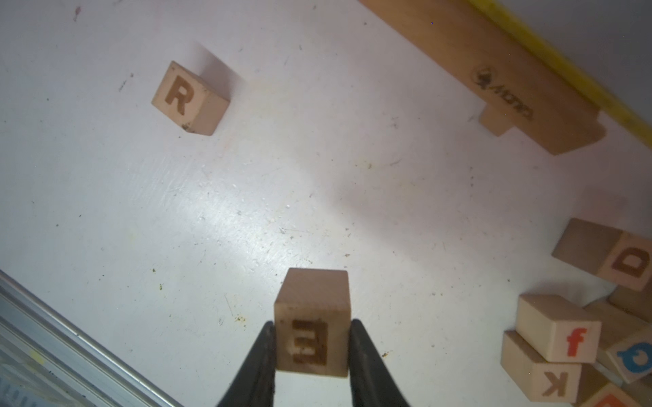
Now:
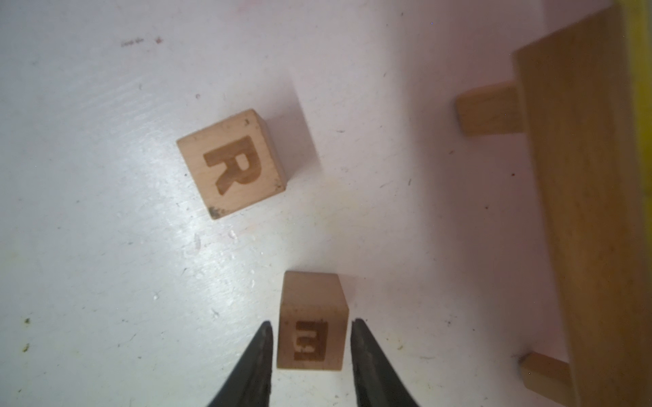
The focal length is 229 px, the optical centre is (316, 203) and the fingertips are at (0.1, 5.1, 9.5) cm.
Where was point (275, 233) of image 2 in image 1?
[242, 139]
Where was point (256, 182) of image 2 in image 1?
[193, 99]
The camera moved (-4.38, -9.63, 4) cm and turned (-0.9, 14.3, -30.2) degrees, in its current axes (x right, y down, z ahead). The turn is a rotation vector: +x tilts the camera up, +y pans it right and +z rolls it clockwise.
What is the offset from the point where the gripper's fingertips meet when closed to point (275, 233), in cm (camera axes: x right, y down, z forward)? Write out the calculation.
In image 1: (242, 139)
Lens distortion: small
Corrected for the turn = (242, 139) rotated by (0.9, -14.3, 30.2) degrees = (225, 81)
Parallax in y = 81 − 233 = -152 px
Pixels from centre = 81 − 203 = -122 px
Depth = (focal length × move down − pixels from centre × move ahead) / parallax = (229 × (-9.63) − (-122) × 4) / (-152) = (-2205.27 − (-488)) / (-152) = -1717.27 / (-152) = 11.3 cm
Right of the camera = (x − centre x) × depth / focal length = (275 − 316) × 11.3 / 229 = -2.0 cm
Down from the camera = (y − centre y) × depth / focal length = (233 − 203) × 11.3 / 229 = 1.5 cm
From the fingertips = (right, down, depth) − fingertips = (-2.0, 1.5, 11.3) − (0.1, 5.1, 9.5) = (-2.1, -3.6, 1.8) cm
If I closed now, would that point be between the fingertips? no
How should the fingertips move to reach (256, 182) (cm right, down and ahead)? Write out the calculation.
In image 1: (193, 99)
Lens distortion: small
Corrected for the turn = (193, 99) rotated by (0.9, -14.3, 30.2) degrees = (196, 7)
Parallax in y = 7 − 182 = -175 px
Pixels from centre = 7 − 203 = -196 px
Depth = (focal length × move down − pixels from centre × move ahead) / parallax = (229 × (-9.63) − (-196) × 4) / (-175) = (-2205.27 − (-784)) / (-175) = -1421.27 / (-175) = 8.1 cm
Right of the camera = (x − centre x) × depth / focal length = (256 − 316) × 8.1 / 229 = -2.1 cm
Down from the camera = (y − centre y) × depth / focal length = (182 − 203) × 8.1 / 229 = -0.7 cm
From the fingertips = (right, down, depth) − fingertips = (-2.1, -0.7, 8.1) − (0.1, 5.1, 9.5) = (-2.2, -5.8, -1.4) cm
If I closed now, would that point be between the fingertips? no
